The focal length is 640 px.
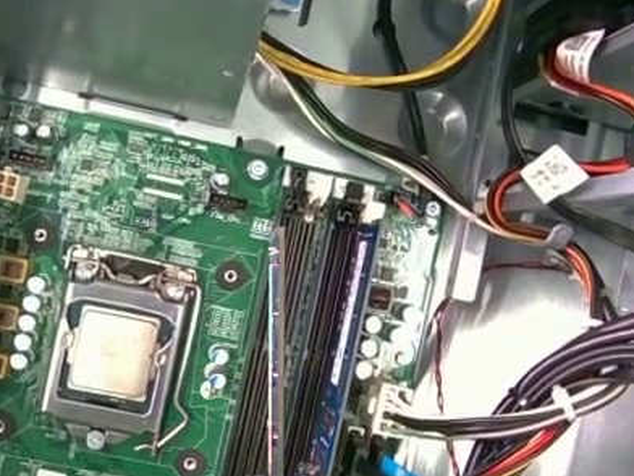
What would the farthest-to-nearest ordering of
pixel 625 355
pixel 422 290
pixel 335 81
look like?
pixel 422 290 → pixel 335 81 → pixel 625 355

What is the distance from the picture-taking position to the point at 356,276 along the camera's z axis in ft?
0.792

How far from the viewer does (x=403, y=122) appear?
27.9 cm

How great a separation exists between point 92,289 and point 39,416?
2.14 inches

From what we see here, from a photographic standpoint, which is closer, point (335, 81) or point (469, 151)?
point (335, 81)

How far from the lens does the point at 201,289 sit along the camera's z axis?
0.817ft

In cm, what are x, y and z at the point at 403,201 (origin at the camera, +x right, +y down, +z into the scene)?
(3.3, -1.4, 25.4)

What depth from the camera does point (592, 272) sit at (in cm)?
24.6

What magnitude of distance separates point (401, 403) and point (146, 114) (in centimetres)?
14.9

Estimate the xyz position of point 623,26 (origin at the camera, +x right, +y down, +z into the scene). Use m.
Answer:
(0.096, -0.066, 0.214)

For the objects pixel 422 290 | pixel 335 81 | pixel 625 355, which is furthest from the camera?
pixel 422 290

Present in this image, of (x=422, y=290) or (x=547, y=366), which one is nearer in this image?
(x=547, y=366)

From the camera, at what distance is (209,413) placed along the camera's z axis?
248mm

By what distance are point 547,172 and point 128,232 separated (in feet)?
0.490

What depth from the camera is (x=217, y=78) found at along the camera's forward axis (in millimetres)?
196

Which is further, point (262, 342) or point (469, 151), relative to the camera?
point (469, 151)

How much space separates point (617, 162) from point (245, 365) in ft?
0.478

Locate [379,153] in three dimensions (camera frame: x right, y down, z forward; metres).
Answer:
(0.024, -0.034, 0.261)

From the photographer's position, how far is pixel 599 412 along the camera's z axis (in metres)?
0.302

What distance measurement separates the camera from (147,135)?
247 millimetres

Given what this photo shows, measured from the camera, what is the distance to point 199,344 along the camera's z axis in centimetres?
24.8

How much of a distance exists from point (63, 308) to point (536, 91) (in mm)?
205

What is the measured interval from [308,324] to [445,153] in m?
0.096
